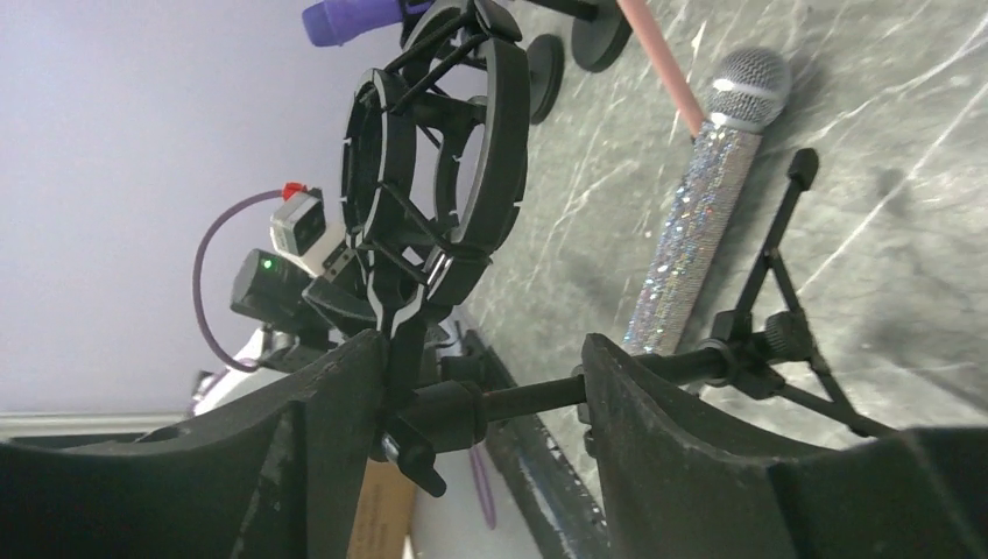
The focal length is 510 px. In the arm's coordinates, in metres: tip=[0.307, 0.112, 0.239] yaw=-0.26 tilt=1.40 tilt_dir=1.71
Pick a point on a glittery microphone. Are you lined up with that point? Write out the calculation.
Glittery microphone: at (753, 78)
Where the gripper would land if it went straight down: (941, 368)
Offset right in the image ≈ -0.041 m
Offset up in the image ≈ 0.175 m
Image right, in the arm's axes = (cos(yaw), sin(yaw)) = (cos(-0.26), sin(-0.26)) = (0.966, -0.257)
Image up, in the arm's axes = (-sin(yaw), cos(yaw)) = (0.257, 0.966)
Move = offset right × image right + offset up × image up = -0.041 × (0.966, -0.257) + 0.175 × (0.257, 0.966) = (0.005, 0.180) m
New position = tip + move = (0.307, 0.112) + (0.005, 0.180) = (0.312, 0.292) m
Distance to move = √(0.005² + 0.180²) = 0.180 m
Lined up (within 0.02 m)? 0.180 ≥ 0.02, so no
